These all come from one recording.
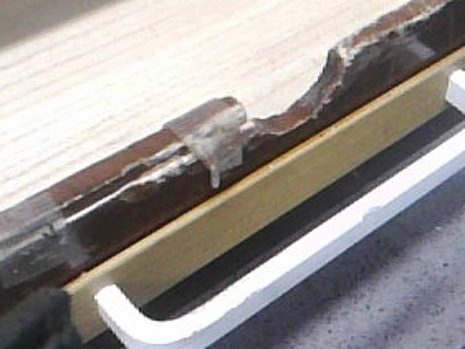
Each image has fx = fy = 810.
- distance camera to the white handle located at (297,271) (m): 0.256
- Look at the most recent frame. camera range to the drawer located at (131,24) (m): 0.393
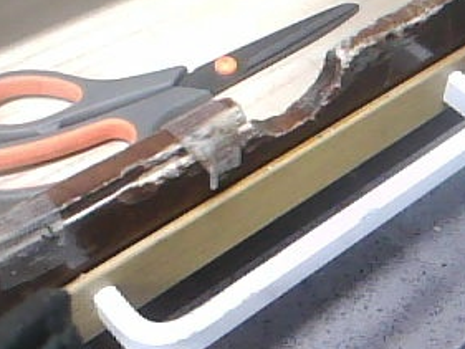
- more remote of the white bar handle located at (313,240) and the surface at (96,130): surface at (96,130)
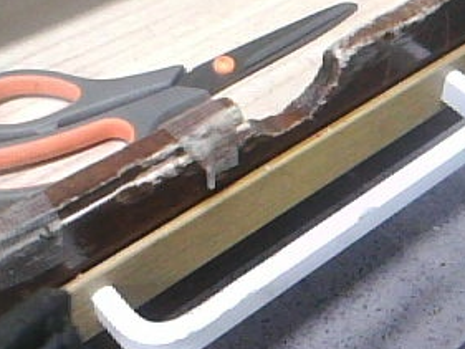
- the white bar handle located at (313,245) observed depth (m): 0.256
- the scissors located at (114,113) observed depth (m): 0.338
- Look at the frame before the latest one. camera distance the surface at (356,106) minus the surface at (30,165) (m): -0.056
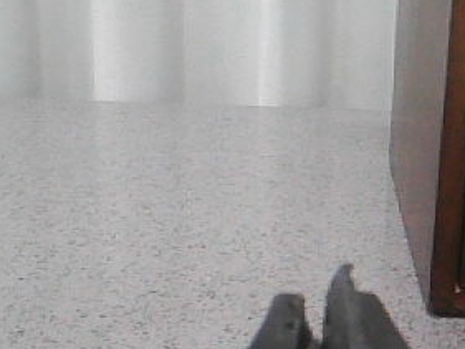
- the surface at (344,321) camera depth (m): 0.104
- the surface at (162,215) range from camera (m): 0.501
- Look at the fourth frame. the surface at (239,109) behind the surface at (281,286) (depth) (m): 0.383
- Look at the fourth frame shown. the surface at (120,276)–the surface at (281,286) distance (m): 0.082
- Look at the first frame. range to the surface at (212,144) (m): 0.241
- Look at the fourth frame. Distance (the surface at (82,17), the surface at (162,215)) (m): 0.345
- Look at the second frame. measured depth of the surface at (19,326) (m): 0.095
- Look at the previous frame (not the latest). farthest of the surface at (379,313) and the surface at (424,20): surface at (379,313)
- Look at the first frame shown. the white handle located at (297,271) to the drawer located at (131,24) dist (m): 0.184
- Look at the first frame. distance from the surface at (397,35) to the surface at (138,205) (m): 0.106
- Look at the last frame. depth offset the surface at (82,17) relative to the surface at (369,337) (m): 0.686
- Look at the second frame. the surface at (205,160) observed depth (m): 0.243
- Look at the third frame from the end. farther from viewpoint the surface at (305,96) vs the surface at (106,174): surface at (305,96)
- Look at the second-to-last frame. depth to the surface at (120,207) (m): 0.235
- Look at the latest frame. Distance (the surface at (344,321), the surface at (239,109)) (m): 0.683
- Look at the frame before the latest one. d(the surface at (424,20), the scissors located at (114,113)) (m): 0.132
